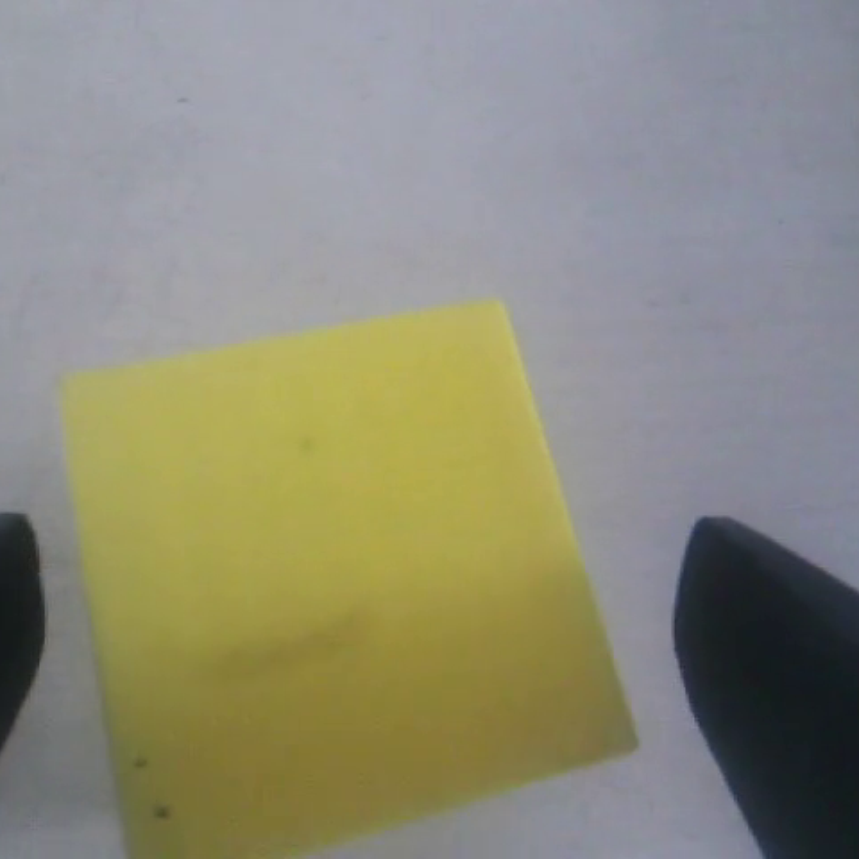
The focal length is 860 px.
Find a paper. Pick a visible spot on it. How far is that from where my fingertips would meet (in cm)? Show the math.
Where the fingertips would meet: pixel (370, 591), depth ≈ 12.1 cm
Paper: pixel (351, 643), depth ≈ 10.3 cm
Forward = object depth - fingertip depth = 10.3 - 12.1 = -1.8 cm
Right of the fingertips ≈ -0.2 cm
Down from the fingertips ≈ 0.2 cm
Straight-line distance = √(forward² + right² + down²) = √((-1.8)² + (-0.2)² + 0.2²) = 1.8 cm
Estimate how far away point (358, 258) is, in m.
0.187
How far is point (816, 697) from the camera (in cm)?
9.2
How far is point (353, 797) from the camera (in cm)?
9.8
